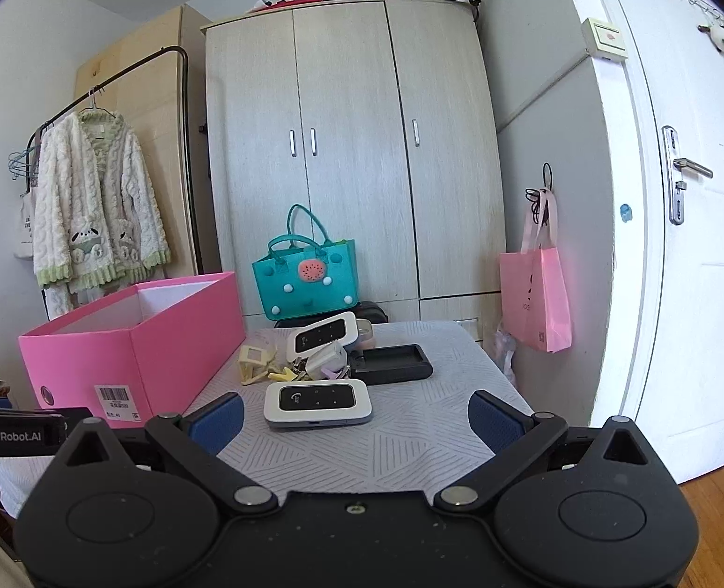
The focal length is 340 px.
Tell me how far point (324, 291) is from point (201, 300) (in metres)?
0.673

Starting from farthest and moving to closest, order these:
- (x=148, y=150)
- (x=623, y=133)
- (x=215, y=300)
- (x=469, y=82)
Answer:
(x=148, y=150)
(x=469, y=82)
(x=623, y=133)
(x=215, y=300)

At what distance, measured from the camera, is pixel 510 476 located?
59 mm

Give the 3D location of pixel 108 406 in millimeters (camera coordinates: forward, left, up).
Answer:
(261, 247, -105)

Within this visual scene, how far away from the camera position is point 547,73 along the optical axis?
27.83 inches

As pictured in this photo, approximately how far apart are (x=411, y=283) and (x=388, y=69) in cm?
80.0

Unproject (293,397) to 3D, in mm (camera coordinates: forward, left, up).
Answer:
(305, 62, -94)

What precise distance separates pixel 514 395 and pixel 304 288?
2.660 feet

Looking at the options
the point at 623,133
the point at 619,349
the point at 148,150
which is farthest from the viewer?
the point at 148,150

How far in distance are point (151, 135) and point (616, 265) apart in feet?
5.423

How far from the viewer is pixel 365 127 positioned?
1117 millimetres

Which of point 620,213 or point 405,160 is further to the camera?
point 405,160

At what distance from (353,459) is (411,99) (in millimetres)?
1198

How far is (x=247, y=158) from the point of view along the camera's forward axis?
3.694 feet

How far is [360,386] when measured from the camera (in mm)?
327

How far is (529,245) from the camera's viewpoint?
93.1cm

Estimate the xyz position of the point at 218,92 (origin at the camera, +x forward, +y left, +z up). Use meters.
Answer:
(1.067, 0.527, 0.763)

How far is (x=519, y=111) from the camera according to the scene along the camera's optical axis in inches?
38.03

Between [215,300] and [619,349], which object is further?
[619,349]

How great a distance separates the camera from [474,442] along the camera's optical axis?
0.246 m

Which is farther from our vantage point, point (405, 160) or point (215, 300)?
point (405, 160)

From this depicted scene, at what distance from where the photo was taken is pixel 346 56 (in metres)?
1.056

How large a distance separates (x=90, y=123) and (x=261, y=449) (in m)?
1.309
